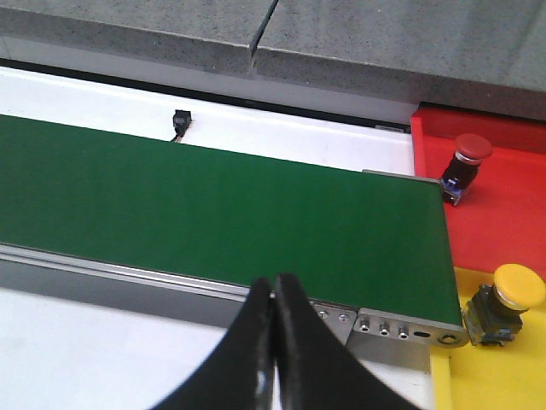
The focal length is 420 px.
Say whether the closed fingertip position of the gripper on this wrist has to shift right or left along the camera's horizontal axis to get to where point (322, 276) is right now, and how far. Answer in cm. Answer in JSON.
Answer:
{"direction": "right", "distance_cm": 3.6}

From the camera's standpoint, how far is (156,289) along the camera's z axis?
1.097ft

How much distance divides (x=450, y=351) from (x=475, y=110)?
33.6 centimetres

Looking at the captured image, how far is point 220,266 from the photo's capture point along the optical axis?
0.327 meters

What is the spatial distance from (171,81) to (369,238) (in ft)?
1.258

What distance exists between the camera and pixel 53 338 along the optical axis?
1.131 ft

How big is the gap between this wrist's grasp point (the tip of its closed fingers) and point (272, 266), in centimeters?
21.5

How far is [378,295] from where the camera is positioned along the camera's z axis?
318 millimetres

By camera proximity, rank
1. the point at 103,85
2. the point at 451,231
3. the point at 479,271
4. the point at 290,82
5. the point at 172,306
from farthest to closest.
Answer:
the point at 103,85 > the point at 290,82 > the point at 451,231 > the point at 479,271 > the point at 172,306

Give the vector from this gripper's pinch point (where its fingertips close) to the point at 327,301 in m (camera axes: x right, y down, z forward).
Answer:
(0.038, 0.047, 0.195)

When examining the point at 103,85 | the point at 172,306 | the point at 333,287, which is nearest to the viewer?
the point at 333,287

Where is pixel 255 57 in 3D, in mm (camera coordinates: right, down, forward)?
(-26, -174, 529)

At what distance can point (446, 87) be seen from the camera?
509 millimetres

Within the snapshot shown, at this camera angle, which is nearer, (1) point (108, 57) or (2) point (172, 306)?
(2) point (172, 306)

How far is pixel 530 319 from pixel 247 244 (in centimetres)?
27.1

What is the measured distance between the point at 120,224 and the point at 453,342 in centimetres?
27.5

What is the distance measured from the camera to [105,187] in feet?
1.226

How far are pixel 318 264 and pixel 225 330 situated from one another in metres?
0.105

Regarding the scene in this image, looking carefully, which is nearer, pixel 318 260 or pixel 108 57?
pixel 318 260

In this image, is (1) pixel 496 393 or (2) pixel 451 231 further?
(2) pixel 451 231

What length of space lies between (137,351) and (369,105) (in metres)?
0.406

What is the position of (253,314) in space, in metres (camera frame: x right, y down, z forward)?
(-0.005, 0.026, 0.091)

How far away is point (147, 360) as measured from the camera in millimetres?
341

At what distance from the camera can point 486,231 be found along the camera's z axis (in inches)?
18.10

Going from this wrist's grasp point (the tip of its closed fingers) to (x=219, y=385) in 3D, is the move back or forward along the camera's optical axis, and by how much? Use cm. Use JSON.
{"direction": "back", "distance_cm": 5.1}

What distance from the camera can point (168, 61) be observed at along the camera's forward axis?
0.556 meters

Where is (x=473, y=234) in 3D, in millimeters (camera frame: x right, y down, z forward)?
(213, 42, 454)
